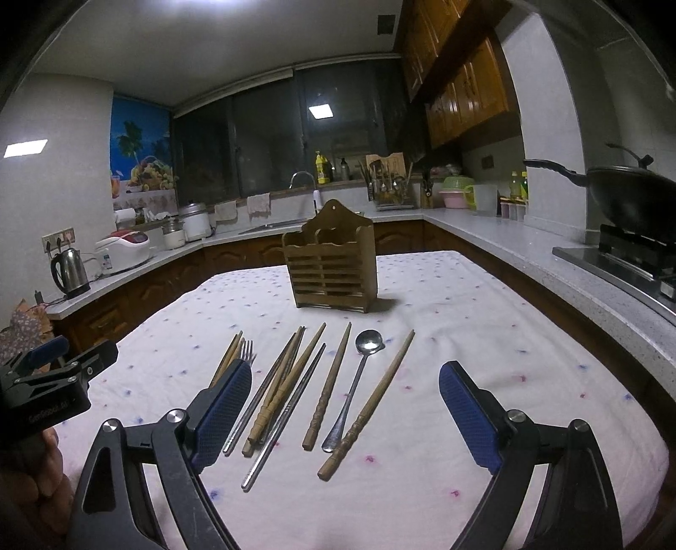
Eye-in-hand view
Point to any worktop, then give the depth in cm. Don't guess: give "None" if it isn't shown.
[465, 296], 41.7 cm
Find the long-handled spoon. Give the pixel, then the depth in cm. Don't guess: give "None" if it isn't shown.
[363, 360], 30.1 cm
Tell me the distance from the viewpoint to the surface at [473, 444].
7.0 cm.
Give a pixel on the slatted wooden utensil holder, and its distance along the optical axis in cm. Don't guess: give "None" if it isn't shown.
[332, 271], 42.2 cm
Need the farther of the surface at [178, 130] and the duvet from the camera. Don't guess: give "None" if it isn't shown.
None
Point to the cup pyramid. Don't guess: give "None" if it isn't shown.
None
